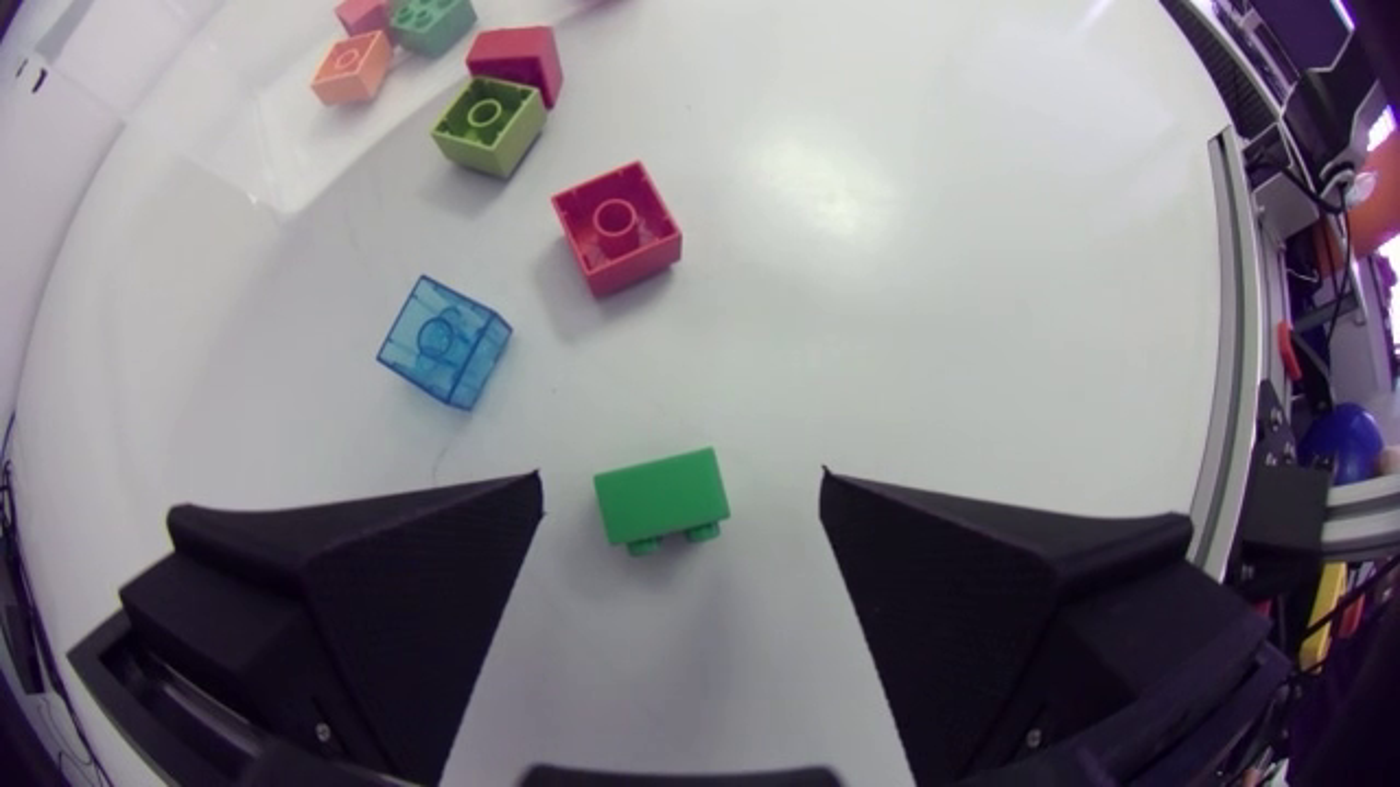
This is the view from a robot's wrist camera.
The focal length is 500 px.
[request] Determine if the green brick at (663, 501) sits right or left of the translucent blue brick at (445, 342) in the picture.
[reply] right
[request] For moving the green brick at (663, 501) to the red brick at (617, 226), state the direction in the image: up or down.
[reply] up
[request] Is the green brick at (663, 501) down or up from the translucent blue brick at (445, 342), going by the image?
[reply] down
